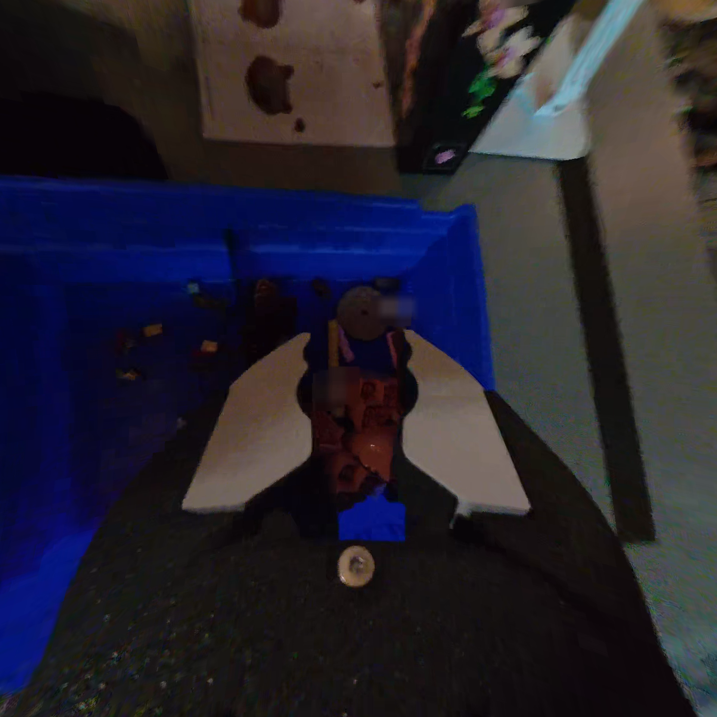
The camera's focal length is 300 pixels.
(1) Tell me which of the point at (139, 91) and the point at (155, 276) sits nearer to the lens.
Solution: point at (155, 276)
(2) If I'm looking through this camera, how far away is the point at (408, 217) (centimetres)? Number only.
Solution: 17.9
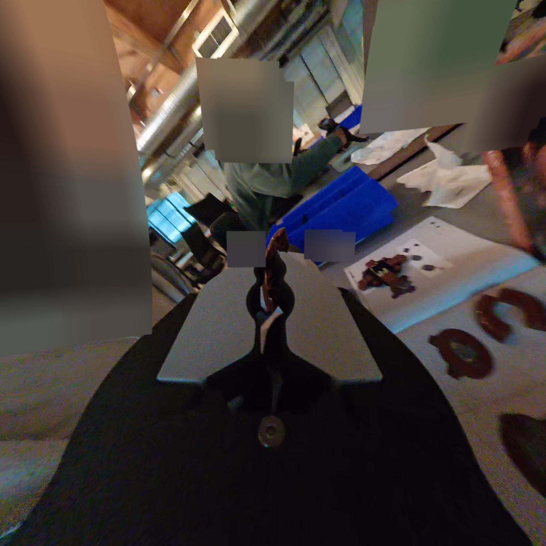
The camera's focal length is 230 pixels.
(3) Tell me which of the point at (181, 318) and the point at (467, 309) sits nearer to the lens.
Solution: point at (181, 318)
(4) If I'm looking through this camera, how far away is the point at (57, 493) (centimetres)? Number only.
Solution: 4.4
